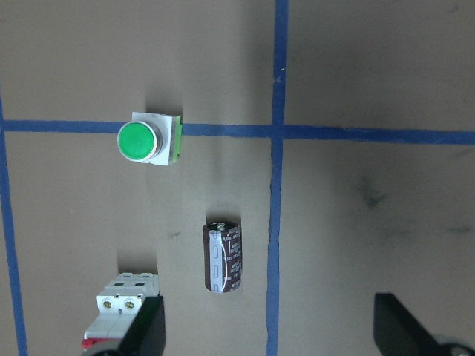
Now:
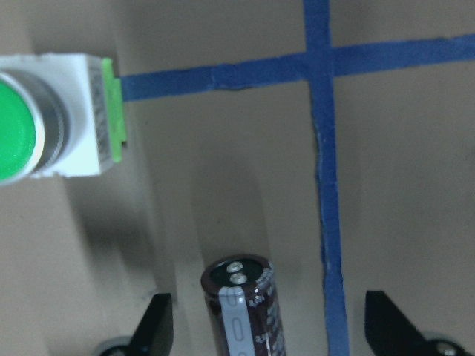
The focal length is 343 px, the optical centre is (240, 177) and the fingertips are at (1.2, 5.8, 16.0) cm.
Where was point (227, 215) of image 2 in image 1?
[222, 199]
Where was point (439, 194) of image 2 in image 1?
[335, 207]
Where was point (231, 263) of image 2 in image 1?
[219, 223]
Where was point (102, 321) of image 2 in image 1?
[148, 245]
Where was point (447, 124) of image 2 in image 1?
[341, 169]
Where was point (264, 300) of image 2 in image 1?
[230, 239]
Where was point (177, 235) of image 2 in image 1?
[196, 205]
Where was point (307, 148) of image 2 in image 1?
[267, 171]
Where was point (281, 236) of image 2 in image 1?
[248, 216]
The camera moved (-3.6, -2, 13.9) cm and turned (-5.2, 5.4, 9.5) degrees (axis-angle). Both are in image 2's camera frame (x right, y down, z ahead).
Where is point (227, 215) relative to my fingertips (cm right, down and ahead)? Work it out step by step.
Match in image 1: (222, 199)
Lens distortion: small
Corrected for the turn = (222, 199) rotated by (5.2, -5.4, -9.5) degrees = (191, 173)
Parallax in y = 173 − 215 = -42 px
Pixels from centre = 173 − 177 = -4 px
Depth = (focal length × move down − pixels from centre × move ahead) / parallax = (343 × (-2) − (-4) × 13.9) / (-42) = (-686 − (-55.6)) / (-42) = -630.4 / (-42) = 15.0 cm
Right of the camera = (x − centre x) × depth / focal length = (227 − 240) × 15.0 / 343 = -0.6 cm
Down from the camera = (y − centre y) × depth / focal length = (215 − 177) × 15.0 / 343 = 1.7 cm
From the fingertips = (right, down, depth) − fingertips = (-0.6, 1.7, 15.0) − (1.2, 5.8, 16.0) = (-1.8, -4.1, -1.0) cm
Between the fingers? no
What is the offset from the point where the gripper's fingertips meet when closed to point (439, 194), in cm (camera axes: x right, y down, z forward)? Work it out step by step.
Match in image 1: (335, 207)
Lens distortion: small
Corrected for the turn = (335, 207) rotated by (5.2, -5.4, -9.5) degrees = (302, 163)
Parallax in x = 302 − 439 = -137 px
Pixels from centre = 302 − 240 = 62 px
Depth = (focal length × move right − pixels from centre × move ahead) / parallax = (343 × (-3.6) − 62 × 13.9) / (-137) = (-1234.8 − 861.8) / (-137) = -2096.6 / (-137) = 15.3 cm
Right of the camera = (x − centre x) × depth / focal length = (439 − 240) × 15.3 / 343 = 8.9 cm
Down from the camera = (y − centre y) × depth / focal length = (194 − 177) × 15.3 / 343 = 0.8 cm
From the fingertips = (right, down, depth) − fingertips = (8.9, 0.8, 15.3) − (1.2, 5.8, 16.0) = (7.7, -5.0, -0.7) cm
Between the fingers? no
